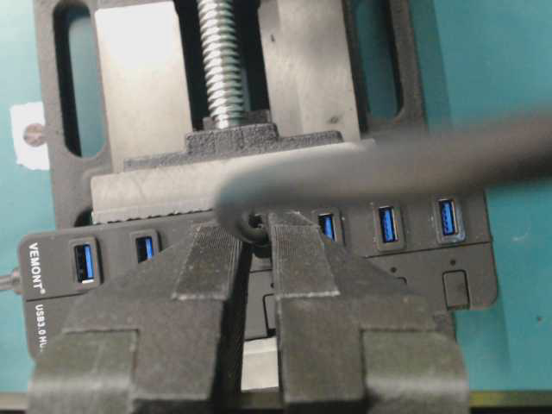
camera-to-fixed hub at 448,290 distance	0.186m
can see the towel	no
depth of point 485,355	0.241m
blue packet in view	no
